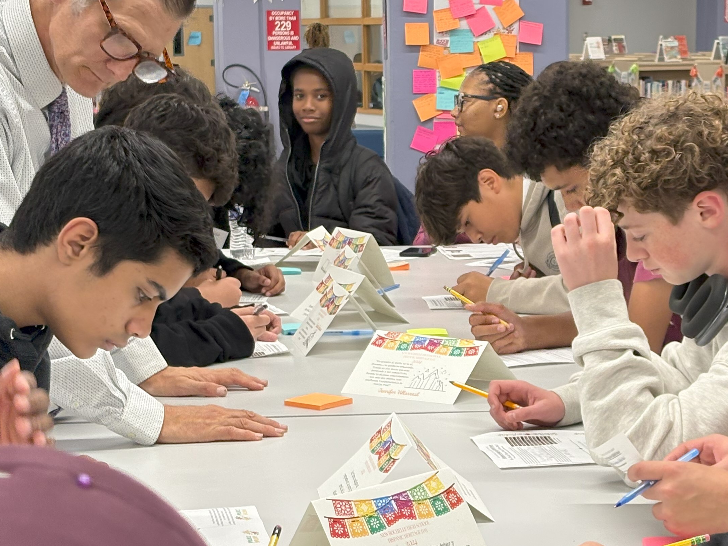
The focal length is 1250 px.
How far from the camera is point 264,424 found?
2345 mm

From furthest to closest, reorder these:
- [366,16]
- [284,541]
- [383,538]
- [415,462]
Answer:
[366,16]
[415,462]
[284,541]
[383,538]

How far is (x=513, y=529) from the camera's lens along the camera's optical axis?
177 cm

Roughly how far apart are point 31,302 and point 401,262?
8.69 feet

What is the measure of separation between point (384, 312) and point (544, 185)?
22.2 inches

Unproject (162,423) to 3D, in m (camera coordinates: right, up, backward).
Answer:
(-0.37, -0.27, -2.31)

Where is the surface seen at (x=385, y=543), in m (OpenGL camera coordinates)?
(0.03, -0.32, -1.49)

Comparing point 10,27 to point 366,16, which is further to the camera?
point 366,16

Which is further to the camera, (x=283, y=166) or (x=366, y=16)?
(x=366, y=16)

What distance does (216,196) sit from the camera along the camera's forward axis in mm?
3297

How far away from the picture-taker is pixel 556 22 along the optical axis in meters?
5.17

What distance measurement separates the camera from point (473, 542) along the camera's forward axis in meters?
1.56

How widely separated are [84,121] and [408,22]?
102 inches

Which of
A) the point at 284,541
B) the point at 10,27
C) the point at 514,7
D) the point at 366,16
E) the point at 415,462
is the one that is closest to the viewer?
the point at 284,541

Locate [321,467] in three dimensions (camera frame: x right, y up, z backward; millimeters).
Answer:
(-71, -328, -2111)

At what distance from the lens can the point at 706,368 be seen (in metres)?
2.22

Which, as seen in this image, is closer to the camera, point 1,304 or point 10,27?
point 1,304

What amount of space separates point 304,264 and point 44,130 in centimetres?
211

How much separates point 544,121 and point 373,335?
713mm

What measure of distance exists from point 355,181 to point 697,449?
3.53 metres

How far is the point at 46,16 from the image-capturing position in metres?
2.57

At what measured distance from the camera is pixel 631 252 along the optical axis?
2103mm

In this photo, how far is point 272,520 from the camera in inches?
72.7
